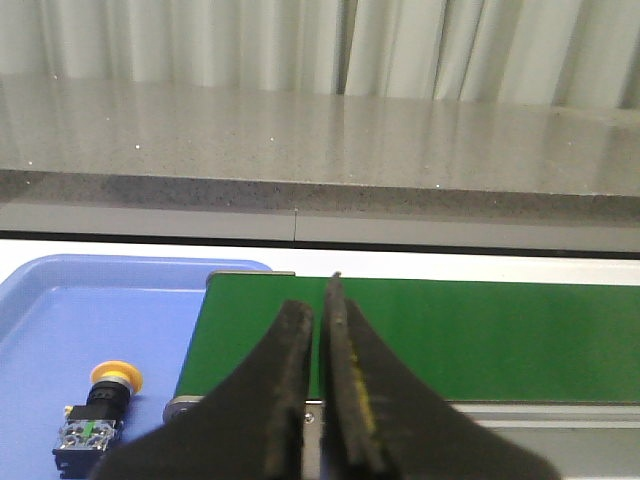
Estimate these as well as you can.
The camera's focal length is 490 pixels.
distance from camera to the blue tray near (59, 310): 19.5 inches.
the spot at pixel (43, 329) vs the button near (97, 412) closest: The button near (97, 412).
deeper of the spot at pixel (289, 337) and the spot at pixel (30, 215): The spot at pixel (30, 215).
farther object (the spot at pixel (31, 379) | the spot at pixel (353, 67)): The spot at pixel (353, 67).
